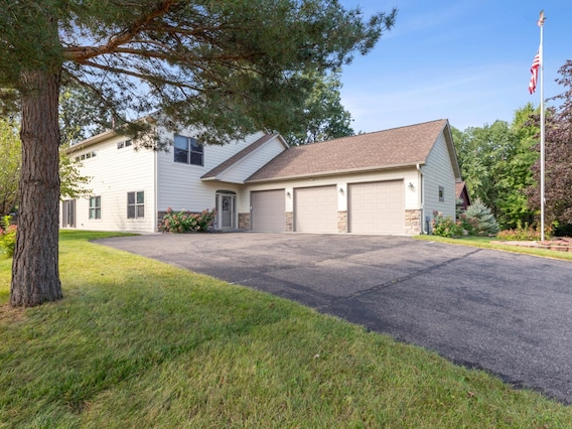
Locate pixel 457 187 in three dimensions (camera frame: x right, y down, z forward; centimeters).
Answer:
(1325, -206, 2331)

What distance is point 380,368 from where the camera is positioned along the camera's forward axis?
2.31 meters

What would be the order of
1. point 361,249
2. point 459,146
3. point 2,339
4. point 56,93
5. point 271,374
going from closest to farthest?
point 271,374 → point 2,339 → point 56,93 → point 361,249 → point 459,146

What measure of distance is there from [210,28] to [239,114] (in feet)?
4.13

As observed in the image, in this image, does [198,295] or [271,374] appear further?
[198,295]

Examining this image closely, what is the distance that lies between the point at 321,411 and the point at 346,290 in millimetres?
2605

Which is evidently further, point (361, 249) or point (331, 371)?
point (361, 249)

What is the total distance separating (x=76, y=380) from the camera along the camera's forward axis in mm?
2153

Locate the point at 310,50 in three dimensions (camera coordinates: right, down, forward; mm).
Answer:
(310, -2050, 3771)

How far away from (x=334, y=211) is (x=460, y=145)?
21.3m

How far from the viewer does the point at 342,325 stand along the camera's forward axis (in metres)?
3.07

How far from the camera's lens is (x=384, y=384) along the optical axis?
6.95ft

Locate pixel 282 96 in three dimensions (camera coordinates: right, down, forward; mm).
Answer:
(-50, -1718, 4367)

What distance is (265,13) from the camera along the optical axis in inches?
121

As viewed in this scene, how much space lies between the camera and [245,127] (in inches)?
197

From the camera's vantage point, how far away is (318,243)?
9546 millimetres

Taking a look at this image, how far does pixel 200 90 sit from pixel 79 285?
3403 millimetres

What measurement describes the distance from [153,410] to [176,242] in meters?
8.06

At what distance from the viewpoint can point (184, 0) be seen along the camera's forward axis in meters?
2.92

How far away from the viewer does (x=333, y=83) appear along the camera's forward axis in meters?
23.6

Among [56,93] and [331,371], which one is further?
[56,93]

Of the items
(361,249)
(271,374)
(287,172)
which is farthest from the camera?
(287,172)

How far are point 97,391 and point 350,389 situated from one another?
5.73 ft
